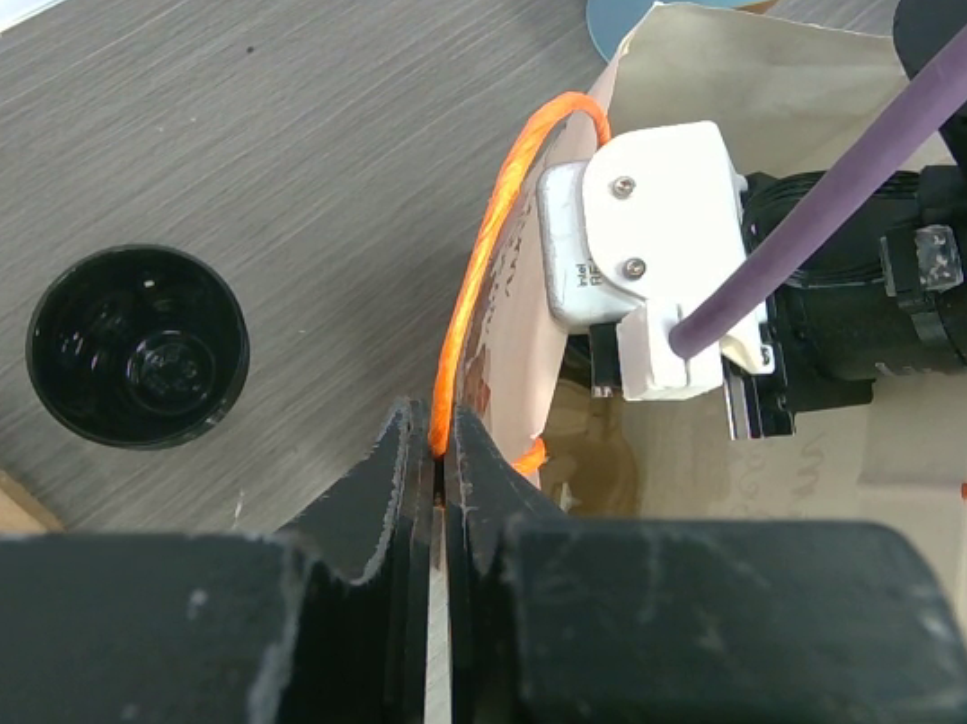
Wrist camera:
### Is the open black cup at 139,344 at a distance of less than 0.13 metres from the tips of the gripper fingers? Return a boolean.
False

